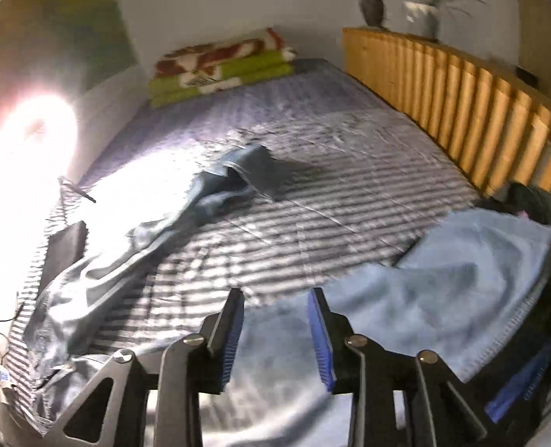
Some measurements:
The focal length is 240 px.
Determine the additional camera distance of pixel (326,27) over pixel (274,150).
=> 66.3 centimetres
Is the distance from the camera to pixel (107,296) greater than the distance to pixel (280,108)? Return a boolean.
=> false
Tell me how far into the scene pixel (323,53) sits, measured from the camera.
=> 141.6 centimetres
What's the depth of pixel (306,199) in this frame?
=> 46.6 centimetres
